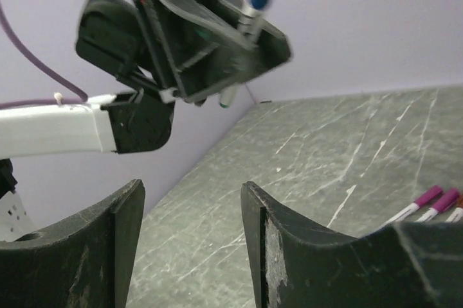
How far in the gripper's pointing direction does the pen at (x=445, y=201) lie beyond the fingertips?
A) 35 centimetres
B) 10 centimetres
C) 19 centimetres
B)
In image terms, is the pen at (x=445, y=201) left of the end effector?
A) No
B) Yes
A)
